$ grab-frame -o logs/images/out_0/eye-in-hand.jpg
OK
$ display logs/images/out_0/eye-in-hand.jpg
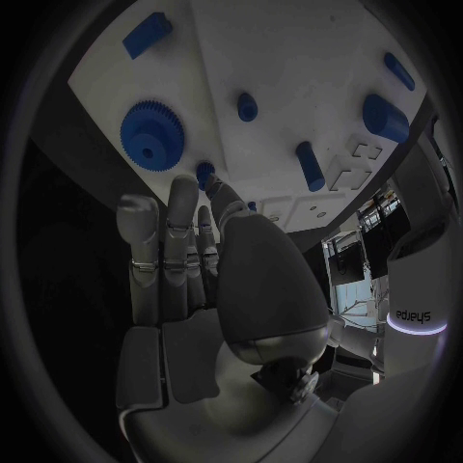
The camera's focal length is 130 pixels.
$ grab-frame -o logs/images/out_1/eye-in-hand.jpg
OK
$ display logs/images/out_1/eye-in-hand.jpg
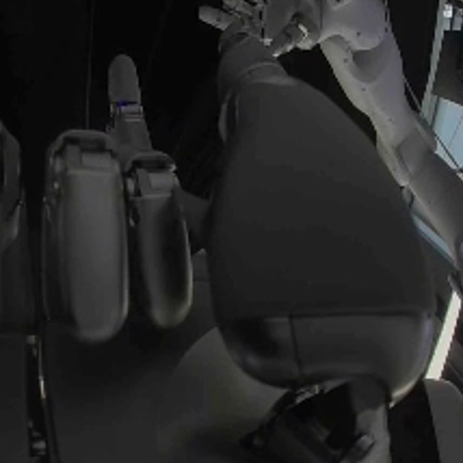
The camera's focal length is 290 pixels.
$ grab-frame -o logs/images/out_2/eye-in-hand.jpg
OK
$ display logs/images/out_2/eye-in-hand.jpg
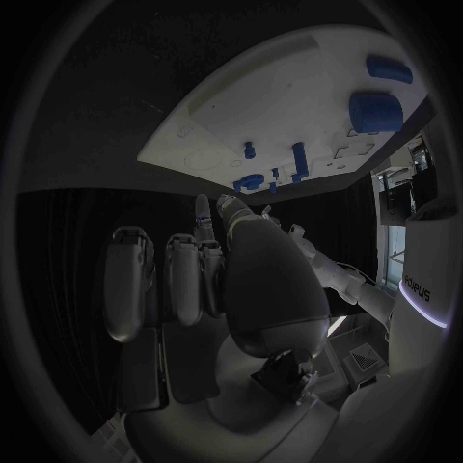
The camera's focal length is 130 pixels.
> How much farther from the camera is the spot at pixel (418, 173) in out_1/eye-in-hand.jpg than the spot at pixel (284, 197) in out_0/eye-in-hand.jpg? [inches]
14.2 inches
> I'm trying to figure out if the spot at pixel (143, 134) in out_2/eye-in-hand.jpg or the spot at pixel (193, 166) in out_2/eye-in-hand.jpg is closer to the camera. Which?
the spot at pixel (143, 134) in out_2/eye-in-hand.jpg
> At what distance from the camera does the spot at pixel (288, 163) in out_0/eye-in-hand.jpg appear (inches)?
4.9 inches
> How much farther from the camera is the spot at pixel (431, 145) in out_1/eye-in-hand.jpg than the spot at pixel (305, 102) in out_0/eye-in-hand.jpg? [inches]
19.1 inches
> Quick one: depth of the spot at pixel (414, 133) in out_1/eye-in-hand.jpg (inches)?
21.8 inches
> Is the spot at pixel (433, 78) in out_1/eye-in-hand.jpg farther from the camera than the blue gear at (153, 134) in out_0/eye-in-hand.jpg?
yes
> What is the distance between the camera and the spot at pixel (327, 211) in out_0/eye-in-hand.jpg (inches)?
9.4 inches
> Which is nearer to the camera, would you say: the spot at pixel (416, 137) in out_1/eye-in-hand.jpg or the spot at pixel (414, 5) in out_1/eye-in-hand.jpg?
the spot at pixel (416, 137) in out_1/eye-in-hand.jpg
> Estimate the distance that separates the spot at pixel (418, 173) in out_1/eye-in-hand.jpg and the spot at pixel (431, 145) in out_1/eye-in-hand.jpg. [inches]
2.4 inches
